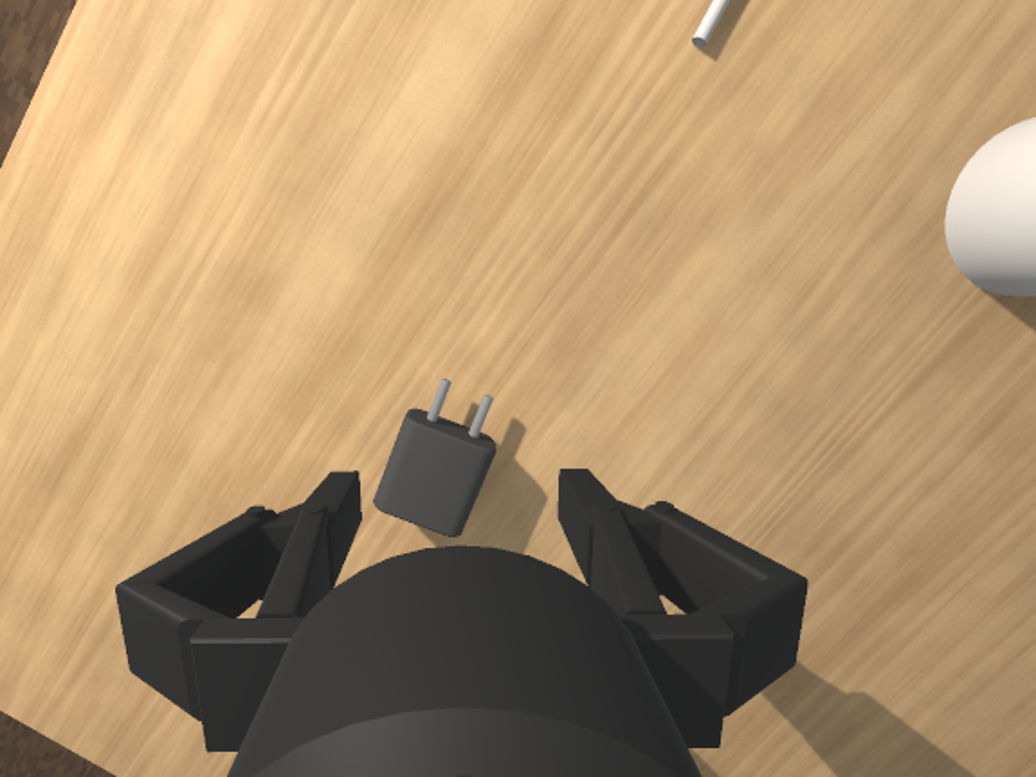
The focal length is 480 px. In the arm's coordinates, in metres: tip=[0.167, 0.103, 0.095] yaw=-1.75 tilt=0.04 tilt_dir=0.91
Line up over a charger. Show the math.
Charger: pixel (436, 467)
Spot straight below the gripper: (461, 458)
Error right in the image ≈ -0.010 m
Error up in the image ≈ -0.004 m
Image right, in the arm's axes = (cos(yaw), sin(yaw)) = (cos(-1.75), sin(-1.75)) = (-0.178, -0.984)
Image up, in the arm's axes = (-sin(yaw), cos(yaw)) = (0.984, -0.178)
Move = error right × image right + error up × image up = -0.010 × (-0.178, -0.984) + (-0.004) × (0.984, -0.178) = (-0.002, 0.011) m
Goal = tip + move = (0.167, 0.103) + (-0.002, 0.011) = (0.165, 0.114) m
Distance to move = √((-0.002)² + 0.011²) = 0.011 m
Already lined up (within 0.02 m)? 0.011 < 0.02, so yes
